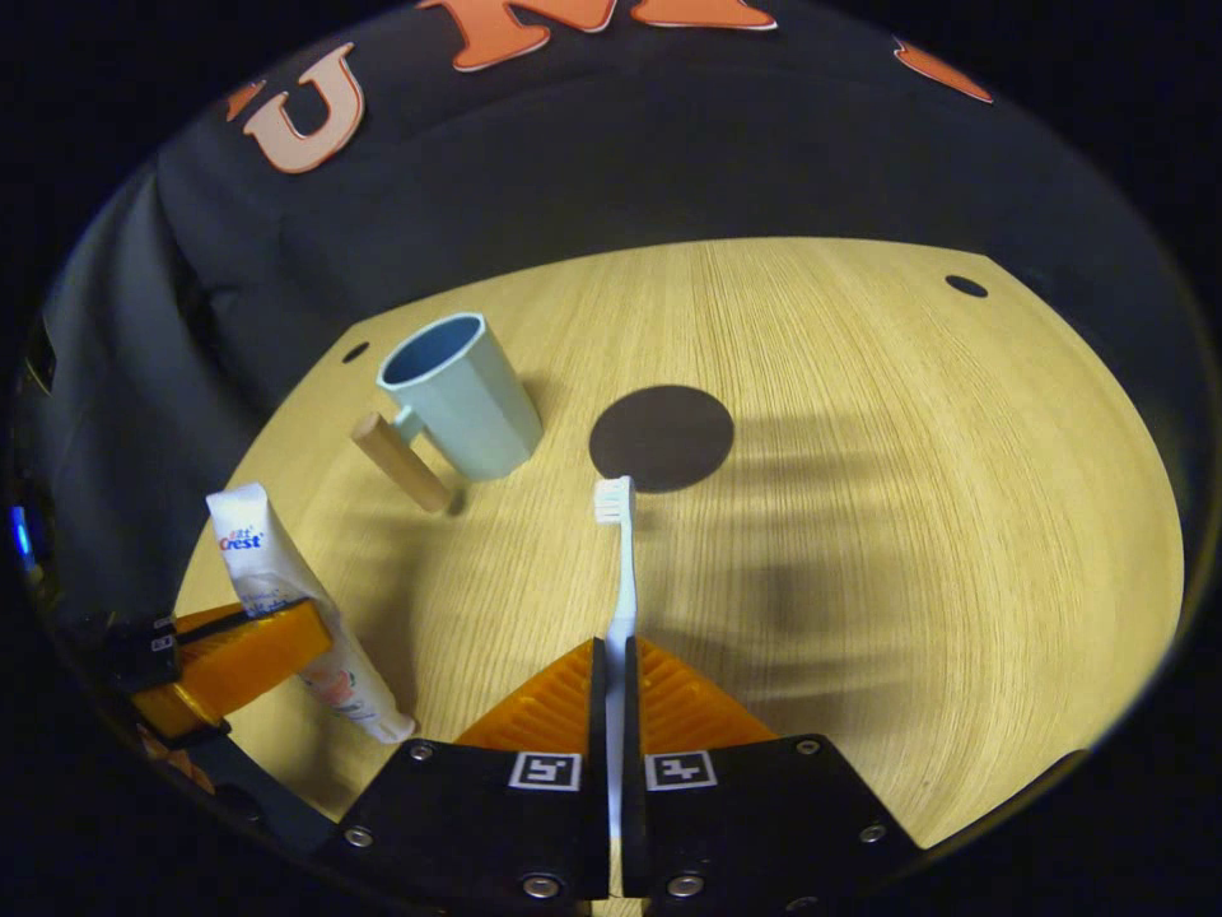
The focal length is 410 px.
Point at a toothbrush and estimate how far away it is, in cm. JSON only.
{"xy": [612, 492], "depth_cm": 18.9}
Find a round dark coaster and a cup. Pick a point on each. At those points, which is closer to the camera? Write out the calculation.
Round dark coaster: at (663, 434), depth ~ 25.9 cm
Cup: at (448, 380), depth ~ 20.5 cm
Comparison: 20.5 < 25.9
Closer to the camera: cup
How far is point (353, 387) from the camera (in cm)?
44.2
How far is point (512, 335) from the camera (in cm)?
39.8
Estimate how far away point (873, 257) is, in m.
0.346
